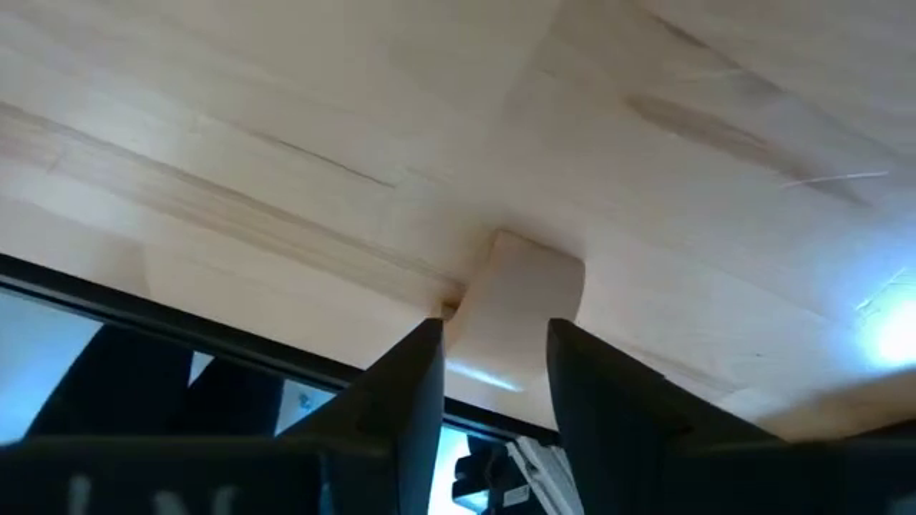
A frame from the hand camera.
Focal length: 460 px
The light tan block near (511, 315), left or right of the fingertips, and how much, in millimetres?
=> 6 mm right
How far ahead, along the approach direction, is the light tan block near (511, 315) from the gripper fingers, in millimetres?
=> 33 mm
